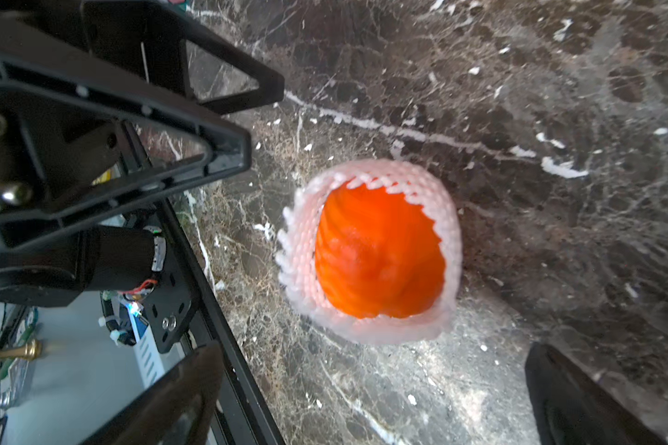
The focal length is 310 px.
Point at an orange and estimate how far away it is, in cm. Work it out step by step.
Position in the image: (380, 263)
Opposite edges: (315, 252), (440, 252)
Apparent size = 440 - 315 = 125 px
Real size: about 6.0 cm
Distance from the camera = focal length * real size / apparent size = 310 * 6.0 / 125 = 14.9 cm
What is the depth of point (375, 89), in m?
0.243
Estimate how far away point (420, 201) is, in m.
0.147
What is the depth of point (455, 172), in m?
0.195
